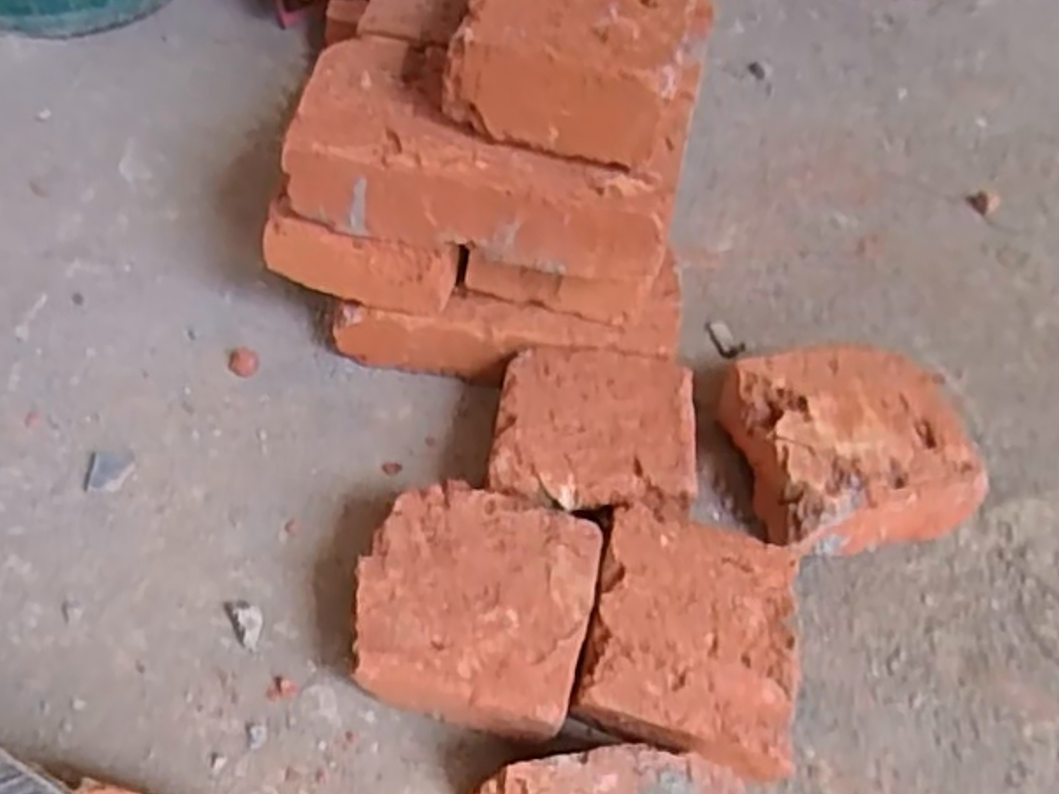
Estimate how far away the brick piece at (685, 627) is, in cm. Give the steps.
Endpoints: (724, 528), (678, 750)
Actual size ≈ 10.8 cm
Size in pixels = √((724 − 678)² + (750 − 528)²) = 227 px
Focal length ≈ 980 px
Distance from the camera = focal length × actual size / size in pixels = 980 × 10.8 / 227 = 46.6 cm
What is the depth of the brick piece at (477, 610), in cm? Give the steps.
Endpoints: (355, 579), (587, 635)
Actual size ≈ 11.5 cm
Size in pixels = √((587 − 355)² + (635 − 579)²) = 239 px
Distance from the camera = focal length × actual size / size in pixels = 980 × 11.5 / 239 = 47.2 cm
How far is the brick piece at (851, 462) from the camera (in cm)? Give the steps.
Endpoints: (732, 445), (975, 445)
Actual size ≈ 13.2 cm
Size in pixels = 975 − 732 = 243 px
Distance from the camera = focal length × actual size / size in pixels = 980 × 13.2 / 243 = 53.2 cm
